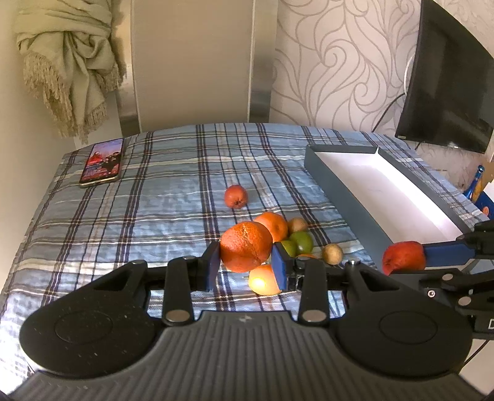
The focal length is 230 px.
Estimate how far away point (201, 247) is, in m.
0.246
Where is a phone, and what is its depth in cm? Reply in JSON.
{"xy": [102, 167], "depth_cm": 35.5}
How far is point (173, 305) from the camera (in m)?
0.065
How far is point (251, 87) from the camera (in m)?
0.524
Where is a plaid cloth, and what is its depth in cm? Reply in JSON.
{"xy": [165, 209], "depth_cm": 29.2}
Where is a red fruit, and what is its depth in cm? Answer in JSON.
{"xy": [405, 255], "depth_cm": 12.6}
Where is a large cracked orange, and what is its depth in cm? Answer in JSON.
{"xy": [246, 245], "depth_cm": 14.3}
